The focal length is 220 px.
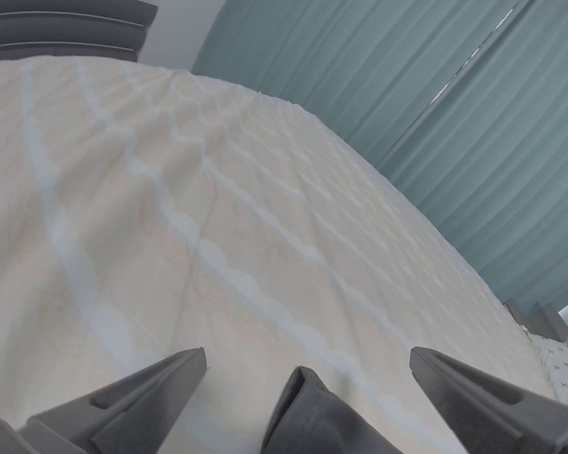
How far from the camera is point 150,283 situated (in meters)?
0.107

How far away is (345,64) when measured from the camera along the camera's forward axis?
1.131 metres

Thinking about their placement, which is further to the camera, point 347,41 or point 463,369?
point 347,41

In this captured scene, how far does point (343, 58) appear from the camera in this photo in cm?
112.3

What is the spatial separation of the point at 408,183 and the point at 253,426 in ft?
4.425

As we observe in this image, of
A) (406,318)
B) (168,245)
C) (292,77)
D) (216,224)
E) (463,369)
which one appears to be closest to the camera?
(463,369)

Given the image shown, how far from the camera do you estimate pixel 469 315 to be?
1.161 feet

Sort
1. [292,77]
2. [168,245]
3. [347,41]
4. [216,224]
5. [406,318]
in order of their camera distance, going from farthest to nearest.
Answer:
[292,77]
[347,41]
[406,318]
[216,224]
[168,245]

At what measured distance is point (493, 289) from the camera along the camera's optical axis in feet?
3.471

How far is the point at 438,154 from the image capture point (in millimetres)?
1034

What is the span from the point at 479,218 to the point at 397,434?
4.560 ft

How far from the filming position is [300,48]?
1.217 meters

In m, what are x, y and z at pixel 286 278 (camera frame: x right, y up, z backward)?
(0.002, -0.038, -0.164)

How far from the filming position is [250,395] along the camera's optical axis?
91 millimetres

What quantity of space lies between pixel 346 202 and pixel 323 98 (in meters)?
1.172

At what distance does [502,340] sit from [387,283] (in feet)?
1.762

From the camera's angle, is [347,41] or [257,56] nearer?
[347,41]

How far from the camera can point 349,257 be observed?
0.777ft

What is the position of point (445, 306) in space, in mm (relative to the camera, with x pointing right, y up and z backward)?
(269, -130, -304)

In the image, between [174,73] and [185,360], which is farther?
[174,73]

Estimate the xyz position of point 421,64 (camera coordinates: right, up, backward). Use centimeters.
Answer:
(71.5, 89.8, -93.0)

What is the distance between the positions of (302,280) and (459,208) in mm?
1329

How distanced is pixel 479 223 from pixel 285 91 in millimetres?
1453
